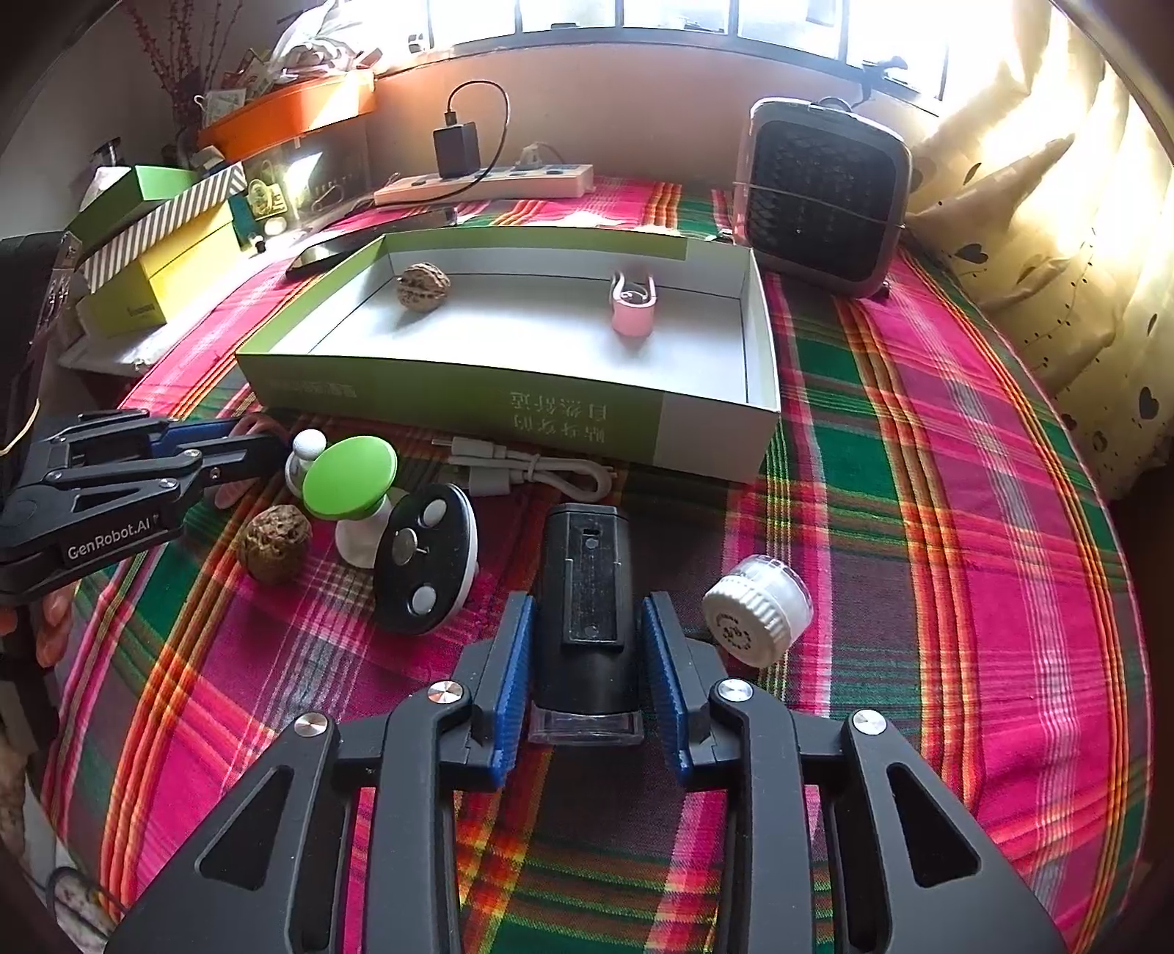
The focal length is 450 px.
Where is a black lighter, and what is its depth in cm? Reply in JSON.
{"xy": [585, 700], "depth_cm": 9.7}
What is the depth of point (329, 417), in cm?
18.5
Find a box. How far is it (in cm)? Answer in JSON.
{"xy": [478, 372], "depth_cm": 14.3}
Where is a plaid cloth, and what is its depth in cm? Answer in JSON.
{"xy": [931, 501], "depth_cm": 15.0}
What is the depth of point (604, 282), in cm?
24.9
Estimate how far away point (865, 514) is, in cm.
14.7
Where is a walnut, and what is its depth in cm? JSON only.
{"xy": [275, 541], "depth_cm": 12.0}
